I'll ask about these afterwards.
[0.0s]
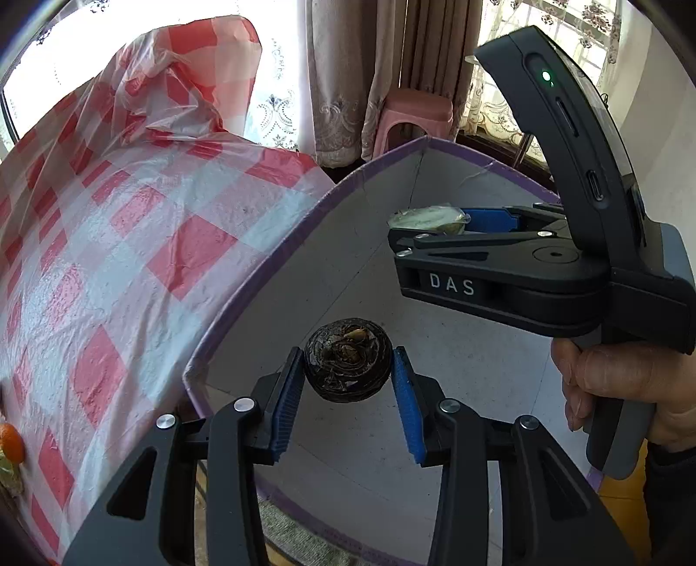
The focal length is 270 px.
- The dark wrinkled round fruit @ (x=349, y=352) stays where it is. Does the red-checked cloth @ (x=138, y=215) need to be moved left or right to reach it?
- right
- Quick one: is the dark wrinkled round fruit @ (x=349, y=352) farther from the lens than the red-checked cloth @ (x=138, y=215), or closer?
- closer
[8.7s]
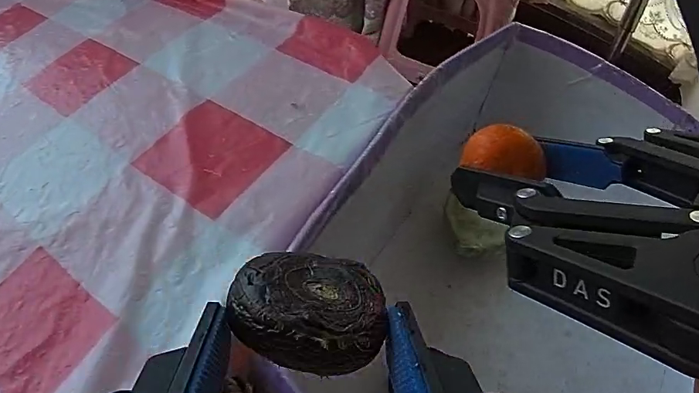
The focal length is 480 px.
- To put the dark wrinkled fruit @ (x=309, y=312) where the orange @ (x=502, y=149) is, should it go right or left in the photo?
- right
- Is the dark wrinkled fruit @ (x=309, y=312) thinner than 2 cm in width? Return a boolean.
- false
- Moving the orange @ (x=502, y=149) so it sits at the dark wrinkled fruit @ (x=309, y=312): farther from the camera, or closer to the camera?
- closer
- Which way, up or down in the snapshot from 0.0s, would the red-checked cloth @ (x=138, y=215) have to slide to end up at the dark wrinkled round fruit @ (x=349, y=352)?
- down
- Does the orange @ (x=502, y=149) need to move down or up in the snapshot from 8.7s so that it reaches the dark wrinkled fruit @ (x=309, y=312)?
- down
